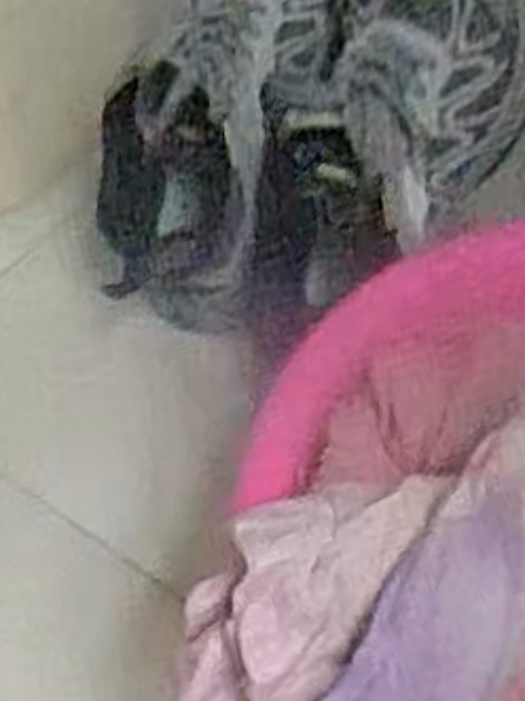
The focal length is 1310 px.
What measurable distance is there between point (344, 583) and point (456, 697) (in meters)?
0.05

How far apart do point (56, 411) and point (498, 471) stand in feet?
1.15

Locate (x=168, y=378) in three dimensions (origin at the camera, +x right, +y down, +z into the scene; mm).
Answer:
(-54, 16, 744)

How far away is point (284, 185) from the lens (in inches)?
26.68

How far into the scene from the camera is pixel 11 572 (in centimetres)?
65.9

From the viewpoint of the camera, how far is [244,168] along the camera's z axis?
2.241 feet

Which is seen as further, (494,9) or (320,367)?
(494,9)

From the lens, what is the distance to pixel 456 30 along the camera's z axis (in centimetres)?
64.3

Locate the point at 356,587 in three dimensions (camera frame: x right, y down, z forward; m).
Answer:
(0.030, 0.077, 0.433)

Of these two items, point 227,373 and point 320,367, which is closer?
point 320,367

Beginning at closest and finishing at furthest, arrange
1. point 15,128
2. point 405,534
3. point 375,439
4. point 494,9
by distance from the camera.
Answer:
1. point 405,534
2. point 375,439
3. point 494,9
4. point 15,128

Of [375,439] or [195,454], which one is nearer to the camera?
[375,439]

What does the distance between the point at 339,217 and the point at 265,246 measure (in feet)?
0.17

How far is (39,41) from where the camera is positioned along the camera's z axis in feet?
4.54

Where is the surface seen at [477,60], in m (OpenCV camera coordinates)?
(0.108, -0.146, 0.659)

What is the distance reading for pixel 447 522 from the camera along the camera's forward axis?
1.446 ft

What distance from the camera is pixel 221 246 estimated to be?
0.72 m

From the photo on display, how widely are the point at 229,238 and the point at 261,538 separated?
1.027 feet

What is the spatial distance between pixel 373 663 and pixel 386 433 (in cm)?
14.8

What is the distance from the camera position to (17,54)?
1422 millimetres

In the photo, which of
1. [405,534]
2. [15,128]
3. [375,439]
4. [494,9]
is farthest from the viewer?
[15,128]

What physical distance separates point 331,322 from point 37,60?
0.93m

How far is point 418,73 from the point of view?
642 mm
